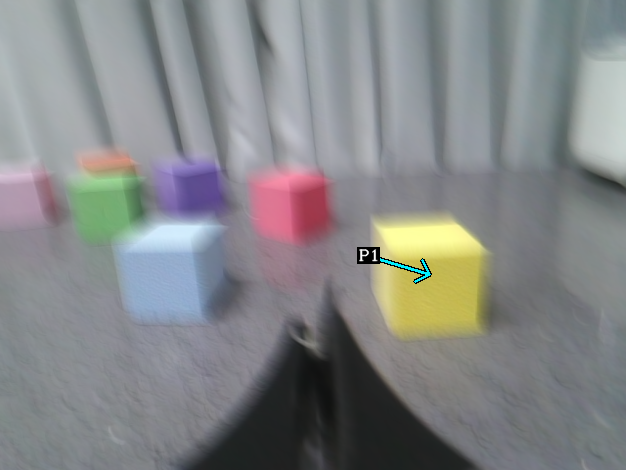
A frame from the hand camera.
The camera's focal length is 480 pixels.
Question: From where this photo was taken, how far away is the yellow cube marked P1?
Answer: about 12.2in

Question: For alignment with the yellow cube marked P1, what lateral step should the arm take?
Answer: 2.8in right

